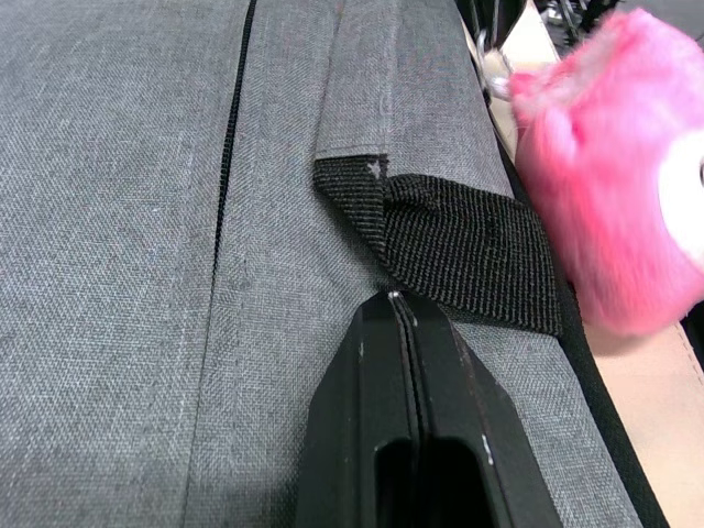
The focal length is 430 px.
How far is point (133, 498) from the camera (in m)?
0.066
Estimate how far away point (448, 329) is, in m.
0.076
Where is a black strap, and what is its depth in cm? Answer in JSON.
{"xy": [462, 248], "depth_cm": 10.5}
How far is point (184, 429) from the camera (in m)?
0.073
